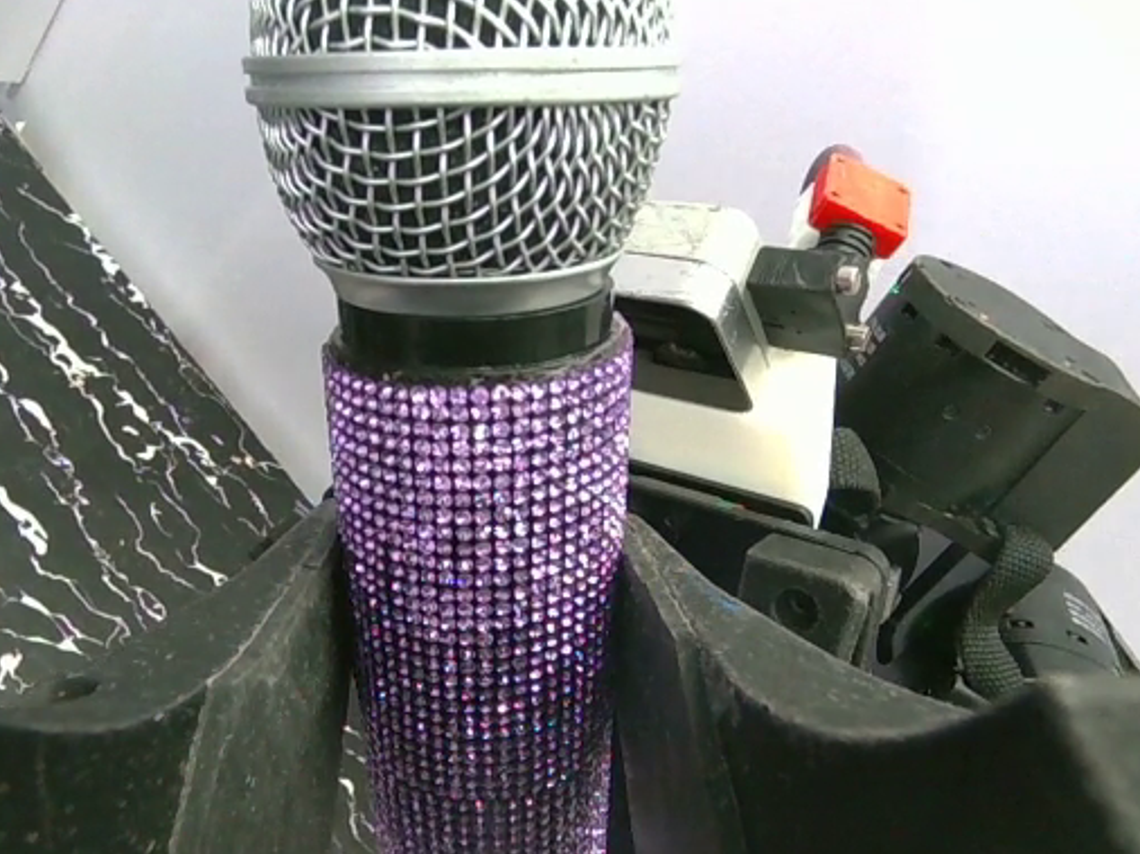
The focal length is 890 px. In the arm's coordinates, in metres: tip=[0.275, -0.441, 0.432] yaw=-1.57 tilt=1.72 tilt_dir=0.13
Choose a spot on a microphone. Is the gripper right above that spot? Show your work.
Microphone: at (462, 66)
Where the gripper would land: below the image
Offset right in the image ≈ -0.055 m
Offset up in the image ≈ -0.018 m (measured in the arm's xy plane; from this camera angle, the point appears above the landing spot)
Image right, in the arm's axes = (cos(yaw), sin(yaw)) = (cos(-1.57), sin(-1.57)) = (0.001, -1.000)
Image up, in the arm's axes = (-sin(yaw), cos(yaw)) = (1.000, 0.001)
Move = offset right · image right + offset up · image up = -0.055 · (0.001, -1.000) + (-0.018) · (1.000, 0.001) = (-0.018, 0.055) m
New position = tip + move = (0.275, -0.441) + (-0.018, 0.055) = (0.257, -0.386) m
Length of the move = √((-0.018)² + 0.055²) = 0.058 m
Lined up (within 0.02 m)? 0.058 ≥ 0.02, so no
